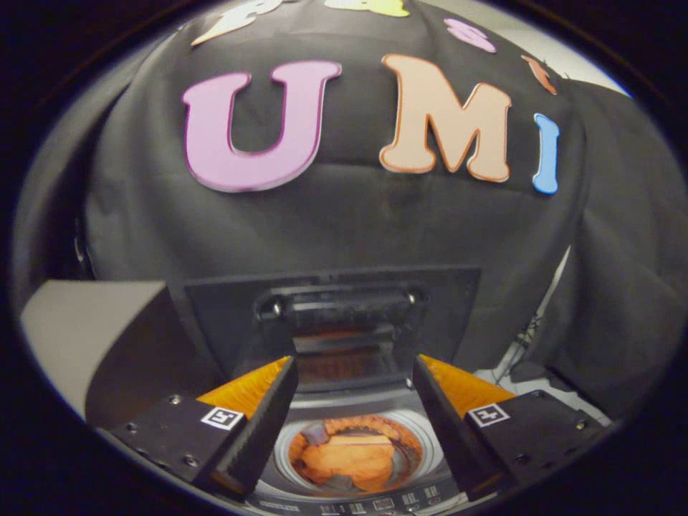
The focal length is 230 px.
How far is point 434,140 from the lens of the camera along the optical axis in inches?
14.81

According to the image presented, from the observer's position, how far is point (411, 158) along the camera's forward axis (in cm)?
38.7

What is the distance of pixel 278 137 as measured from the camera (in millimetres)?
352

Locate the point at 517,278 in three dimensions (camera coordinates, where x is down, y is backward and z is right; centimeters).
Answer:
(6.6, -56.8, 52.0)

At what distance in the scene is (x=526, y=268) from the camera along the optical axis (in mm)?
558

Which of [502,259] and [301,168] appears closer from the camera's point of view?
[301,168]

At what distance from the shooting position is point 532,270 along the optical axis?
0.57 m

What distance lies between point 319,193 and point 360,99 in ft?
0.73

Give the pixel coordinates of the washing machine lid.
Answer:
[333,322]

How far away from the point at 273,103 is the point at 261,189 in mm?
192

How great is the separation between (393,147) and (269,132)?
0.733 ft

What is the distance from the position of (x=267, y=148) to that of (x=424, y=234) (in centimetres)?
36.6

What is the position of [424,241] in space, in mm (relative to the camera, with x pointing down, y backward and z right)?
(-42, -478, 171)

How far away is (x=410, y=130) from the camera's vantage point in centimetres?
36.1

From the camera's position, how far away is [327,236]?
451 mm

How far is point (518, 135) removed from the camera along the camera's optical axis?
375 mm

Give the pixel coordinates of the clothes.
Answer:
(349,459)
